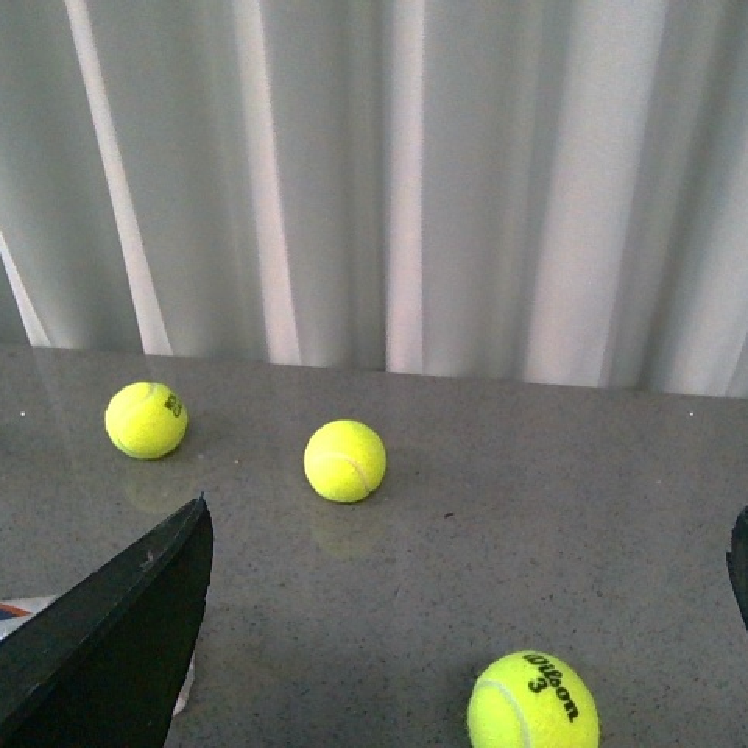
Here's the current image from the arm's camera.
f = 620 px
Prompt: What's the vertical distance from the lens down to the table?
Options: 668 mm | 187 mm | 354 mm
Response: 354 mm

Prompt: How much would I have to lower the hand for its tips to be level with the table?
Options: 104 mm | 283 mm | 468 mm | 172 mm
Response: 283 mm

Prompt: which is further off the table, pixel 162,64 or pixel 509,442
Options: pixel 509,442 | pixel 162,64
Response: pixel 162,64

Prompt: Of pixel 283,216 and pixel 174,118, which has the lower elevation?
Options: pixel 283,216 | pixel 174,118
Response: pixel 283,216

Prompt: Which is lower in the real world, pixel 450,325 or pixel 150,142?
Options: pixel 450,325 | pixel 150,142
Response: pixel 450,325

